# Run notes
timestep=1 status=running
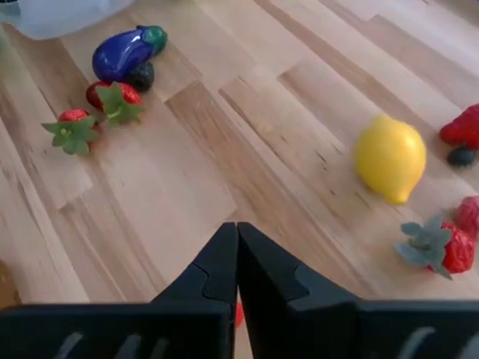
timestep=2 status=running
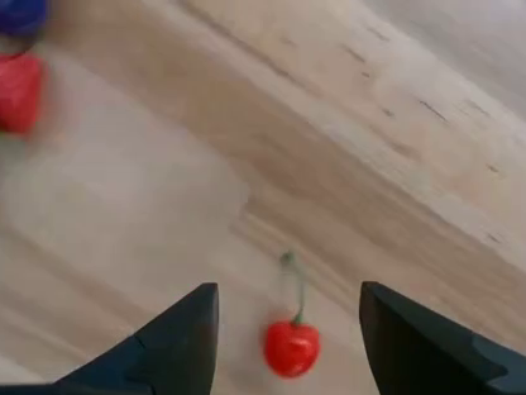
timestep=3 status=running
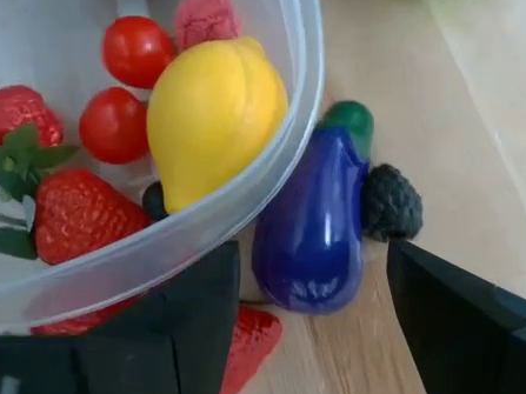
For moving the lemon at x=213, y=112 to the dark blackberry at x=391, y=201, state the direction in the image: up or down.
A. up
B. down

B.

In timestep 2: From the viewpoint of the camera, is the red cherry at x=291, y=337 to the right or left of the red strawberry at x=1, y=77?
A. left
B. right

B.

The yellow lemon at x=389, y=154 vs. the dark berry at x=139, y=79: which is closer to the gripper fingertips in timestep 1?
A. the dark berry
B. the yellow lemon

B.

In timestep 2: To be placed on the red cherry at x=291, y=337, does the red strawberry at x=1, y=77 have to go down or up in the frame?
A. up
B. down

B.

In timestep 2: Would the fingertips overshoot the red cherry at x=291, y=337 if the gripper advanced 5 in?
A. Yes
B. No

A.

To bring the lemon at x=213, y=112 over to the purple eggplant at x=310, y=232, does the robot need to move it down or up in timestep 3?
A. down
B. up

A.

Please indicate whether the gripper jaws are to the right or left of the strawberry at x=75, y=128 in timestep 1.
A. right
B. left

A.

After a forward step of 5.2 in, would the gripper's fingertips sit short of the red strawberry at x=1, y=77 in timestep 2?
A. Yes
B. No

B.

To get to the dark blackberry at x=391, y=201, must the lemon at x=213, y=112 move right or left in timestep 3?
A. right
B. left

A.

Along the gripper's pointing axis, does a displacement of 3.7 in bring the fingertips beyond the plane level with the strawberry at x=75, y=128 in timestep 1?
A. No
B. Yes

A.

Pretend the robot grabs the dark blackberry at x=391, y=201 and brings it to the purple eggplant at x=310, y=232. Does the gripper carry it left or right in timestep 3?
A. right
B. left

B.

